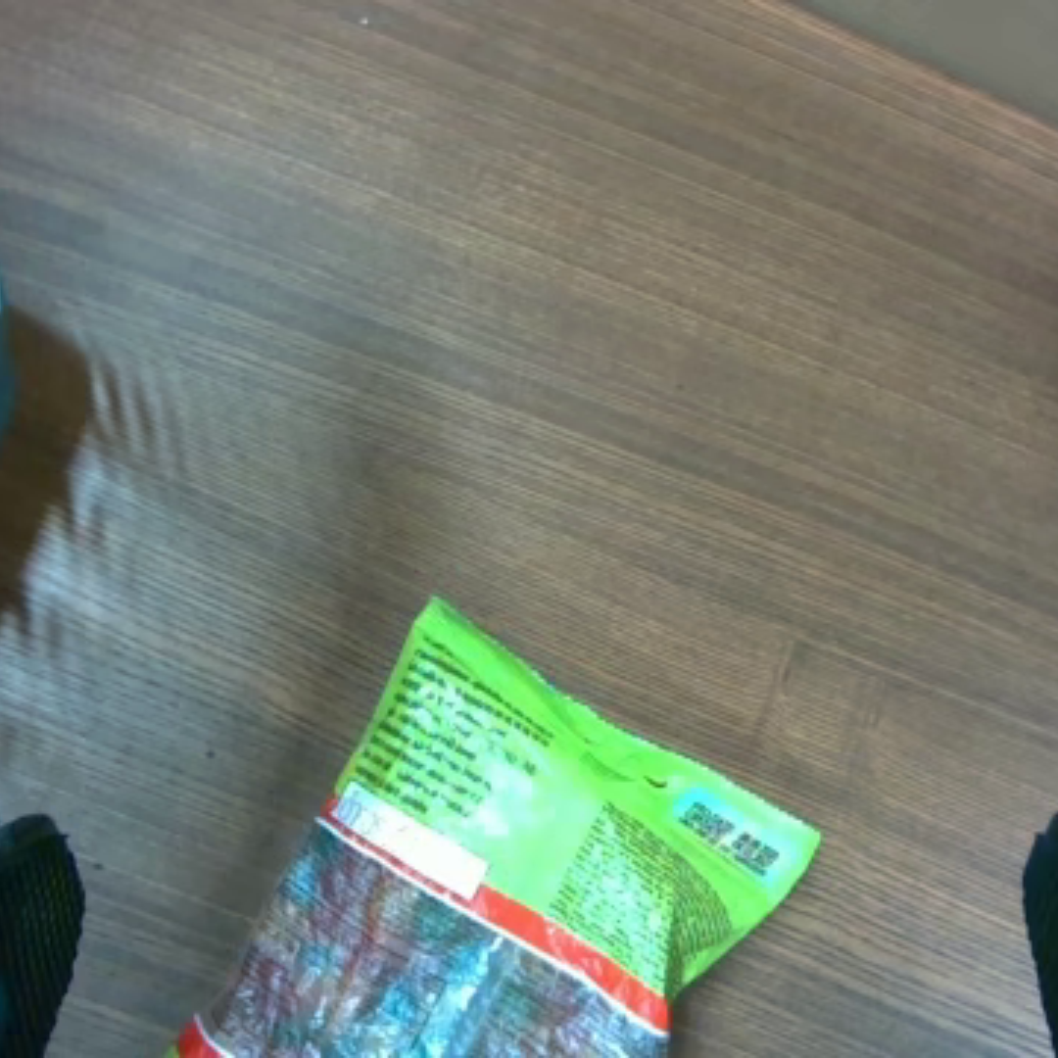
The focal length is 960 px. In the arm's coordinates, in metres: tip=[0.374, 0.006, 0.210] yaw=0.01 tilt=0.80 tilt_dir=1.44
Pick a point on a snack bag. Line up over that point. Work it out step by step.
Snack bag: pixel (539, 868)
Going straight down, the gripper lands at: (455, 863)
Error right in the image: about 0.023 m
Error up in the image: about -0.001 m
Image right, in the arm's axes = (cos(yaw), sin(yaw)) = (cos(0.01), sin(0.01)) = (1.000, 0.010)
Image up, in the arm's axes = (-sin(yaw), cos(yaw)) = (-0.010, 1.000)
Move = error right * image right + error up * image up = 0.023 * (1.000, 0.010) + (-0.001) * (-0.010, 1.000) = (0.023, -0.001) m
Goal = tip + move = (0.374, 0.006) + (0.023, -0.001) = (0.397, 0.005) m
Distance to move = sqrt(0.023^2 + (-0.001)^2) = 0.023 m
Lined up before moving (within 0.02 m)? 0.023 >= 0.02, so no
